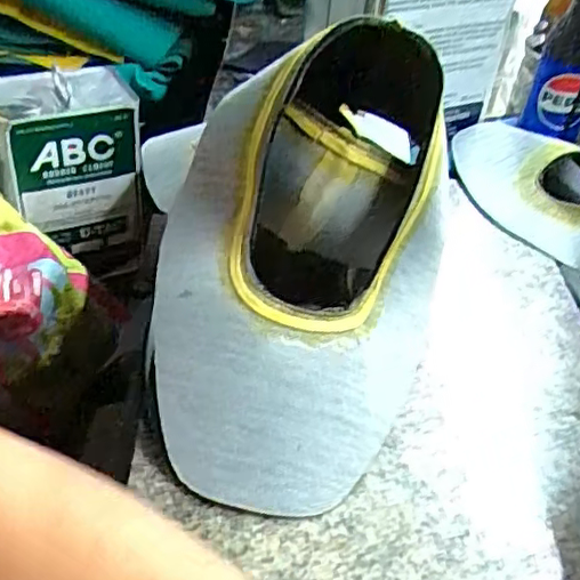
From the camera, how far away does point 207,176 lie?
372mm

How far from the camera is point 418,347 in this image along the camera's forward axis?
0.397 m

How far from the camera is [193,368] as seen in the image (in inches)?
13.39

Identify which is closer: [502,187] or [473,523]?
[473,523]

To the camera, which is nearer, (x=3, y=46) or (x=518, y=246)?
(x=518, y=246)

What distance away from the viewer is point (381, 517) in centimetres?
32.6

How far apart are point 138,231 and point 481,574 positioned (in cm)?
63.3

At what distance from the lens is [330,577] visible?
30.1 centimetres

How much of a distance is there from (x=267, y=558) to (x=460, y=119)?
45.3 cm

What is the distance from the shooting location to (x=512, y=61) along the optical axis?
707 millimetres

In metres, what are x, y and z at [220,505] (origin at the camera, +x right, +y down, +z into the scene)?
(-0.032, 0.099, 0.319)

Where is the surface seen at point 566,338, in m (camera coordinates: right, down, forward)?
(0.175, 0.031, 0.440)

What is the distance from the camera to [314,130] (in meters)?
0.356

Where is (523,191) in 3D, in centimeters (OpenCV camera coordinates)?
(18.6, -7.8, 55.7)

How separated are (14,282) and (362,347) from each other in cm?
35.5

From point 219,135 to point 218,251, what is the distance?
6.3 cm

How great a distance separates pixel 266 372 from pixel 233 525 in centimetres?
7.2

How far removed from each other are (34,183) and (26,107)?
0.078 m

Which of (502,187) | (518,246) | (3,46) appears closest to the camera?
(518,246)

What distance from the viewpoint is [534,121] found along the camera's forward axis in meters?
0.654

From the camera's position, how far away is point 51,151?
2.393ft

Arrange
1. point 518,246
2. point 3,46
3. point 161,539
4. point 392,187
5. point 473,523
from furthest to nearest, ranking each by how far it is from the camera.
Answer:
point 3,46 > point 518,246 > point 392,187 > point 473,523 > point 161,539

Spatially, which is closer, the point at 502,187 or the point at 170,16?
the point at 502,187
